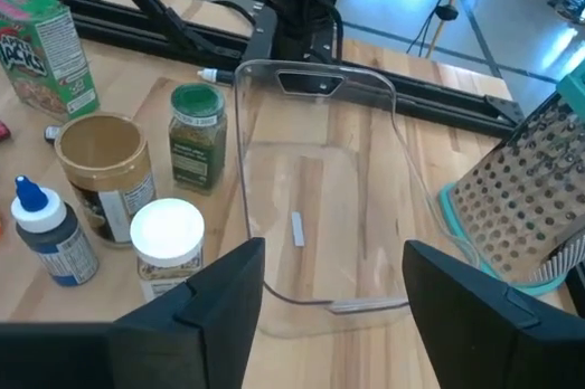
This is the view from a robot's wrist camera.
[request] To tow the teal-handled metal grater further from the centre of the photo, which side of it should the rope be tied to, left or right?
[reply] right
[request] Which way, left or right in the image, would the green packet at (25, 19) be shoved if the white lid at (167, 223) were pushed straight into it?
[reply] left
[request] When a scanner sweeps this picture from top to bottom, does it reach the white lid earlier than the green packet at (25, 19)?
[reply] no
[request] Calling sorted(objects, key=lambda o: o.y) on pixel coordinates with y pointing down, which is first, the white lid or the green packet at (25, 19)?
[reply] the green packet
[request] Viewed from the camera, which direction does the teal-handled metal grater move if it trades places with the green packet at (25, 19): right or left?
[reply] left
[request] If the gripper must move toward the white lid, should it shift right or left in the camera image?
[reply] left
